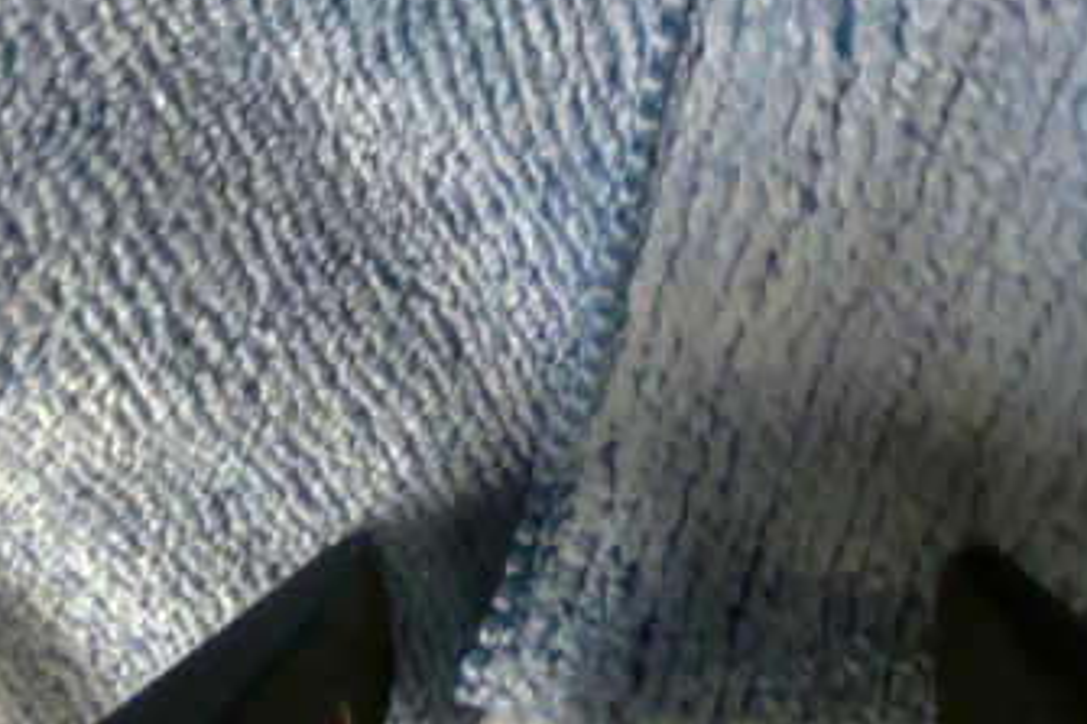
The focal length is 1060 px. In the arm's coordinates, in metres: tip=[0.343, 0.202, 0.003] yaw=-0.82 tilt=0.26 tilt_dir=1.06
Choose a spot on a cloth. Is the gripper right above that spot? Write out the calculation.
Cloth: at (861, 150)
Where the gripper would land: (650, 629)
Offset right in the image ≈ 0.018 m
Offset up in the image ≈ 0.044 m
Image right, in the arm's axes = (cos(yaw), sin(yaw)) = (cos(-0.82), sin(-0.82)) = (0.682, -0.731)
Image up, in the arm's axes = (-sin(yaw), cos(yaw)) = (0.731, 0.682)
Move = offset right * image right + offset up * image up = 0.018 * (0.682, -0.731) + 0.044 * (0.731, 0.682) = (0.044, 0.017) m
Target = tip + move = (0.343, 0.202) + (0.044, 0.017) = (0.387, 0.219) m
Length of the move = sqrt(0.044^2 + 0.017^2) = 0.047 m
Lined up (within 0.02 m)? 0.047 >= 0.02, so no
